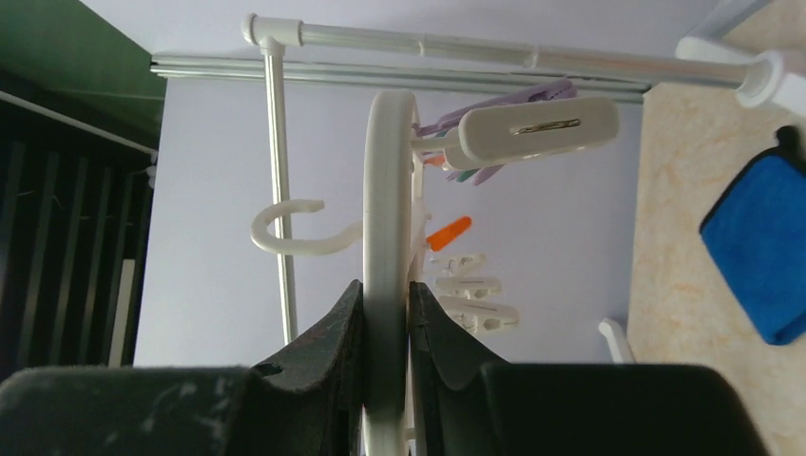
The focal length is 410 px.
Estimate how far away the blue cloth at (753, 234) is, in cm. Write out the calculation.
Actual size ≈ 16.6 cm
Edge pixels: (753, 161), (753, 323)
Size in the image = 323 - 161 = 162 px
Distance from the camera = focal length · actual size / size in the image = 410 · 16.6 / 162 = 42.0 cm
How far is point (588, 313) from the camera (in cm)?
74.9
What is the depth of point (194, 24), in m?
0.681
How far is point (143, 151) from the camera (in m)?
2.194
